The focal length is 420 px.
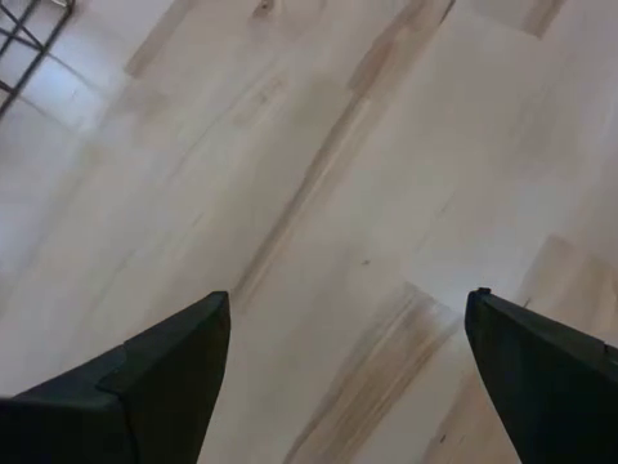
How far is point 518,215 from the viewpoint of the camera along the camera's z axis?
174 millimetres

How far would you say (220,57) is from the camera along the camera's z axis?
0.697 ft

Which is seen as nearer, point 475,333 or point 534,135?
point 475,333

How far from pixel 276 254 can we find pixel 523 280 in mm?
104

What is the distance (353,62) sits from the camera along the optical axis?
20.1 cm

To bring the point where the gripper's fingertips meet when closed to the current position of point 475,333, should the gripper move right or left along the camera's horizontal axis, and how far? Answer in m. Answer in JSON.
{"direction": "right", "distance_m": 0.030}

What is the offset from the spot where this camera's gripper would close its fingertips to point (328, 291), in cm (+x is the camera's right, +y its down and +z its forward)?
(-0.3, 0.5, 6.9)

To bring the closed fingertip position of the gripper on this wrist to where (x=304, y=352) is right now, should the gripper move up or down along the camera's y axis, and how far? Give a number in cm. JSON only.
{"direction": "down", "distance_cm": 3.0}

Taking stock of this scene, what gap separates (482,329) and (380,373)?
0.079 metres

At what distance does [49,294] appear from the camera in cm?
19.6

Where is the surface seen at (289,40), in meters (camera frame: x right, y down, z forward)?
(-0.010, -0.096, 0.209)

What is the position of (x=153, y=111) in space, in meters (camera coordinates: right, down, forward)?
(-0.078, -0.061, 0.211)

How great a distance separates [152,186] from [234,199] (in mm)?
42

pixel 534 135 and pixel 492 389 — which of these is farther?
pixel 534 135

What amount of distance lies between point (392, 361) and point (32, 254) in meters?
0.176

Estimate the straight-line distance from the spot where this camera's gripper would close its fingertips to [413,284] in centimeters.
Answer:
7.3

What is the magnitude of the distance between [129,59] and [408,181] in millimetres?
159

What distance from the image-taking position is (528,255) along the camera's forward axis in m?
0.170

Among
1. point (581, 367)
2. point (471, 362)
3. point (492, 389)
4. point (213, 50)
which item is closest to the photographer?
point (581, 367)

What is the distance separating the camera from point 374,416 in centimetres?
16.5

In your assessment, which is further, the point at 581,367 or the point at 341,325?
the point at 341,325

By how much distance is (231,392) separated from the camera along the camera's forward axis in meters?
0.174

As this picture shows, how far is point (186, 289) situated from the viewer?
18.7 centimetres

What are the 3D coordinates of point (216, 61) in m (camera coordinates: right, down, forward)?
(-0.047, -0.087, 0.212)

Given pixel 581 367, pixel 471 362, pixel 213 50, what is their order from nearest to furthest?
pixel 581 367 → pixel 471 362 → pixel 213 50

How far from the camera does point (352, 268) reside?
179 mm

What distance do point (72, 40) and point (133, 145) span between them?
77mm
